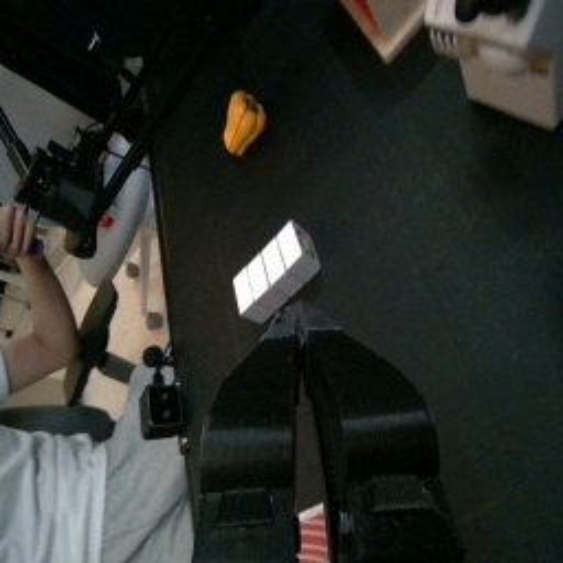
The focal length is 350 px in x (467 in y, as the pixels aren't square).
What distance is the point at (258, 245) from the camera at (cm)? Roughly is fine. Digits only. 47
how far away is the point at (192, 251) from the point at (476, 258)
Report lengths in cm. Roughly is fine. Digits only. 42
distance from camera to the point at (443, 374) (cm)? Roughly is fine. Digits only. 29
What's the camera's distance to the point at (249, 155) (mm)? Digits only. 537
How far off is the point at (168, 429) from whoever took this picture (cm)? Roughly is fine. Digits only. 45
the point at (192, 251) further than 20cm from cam yes
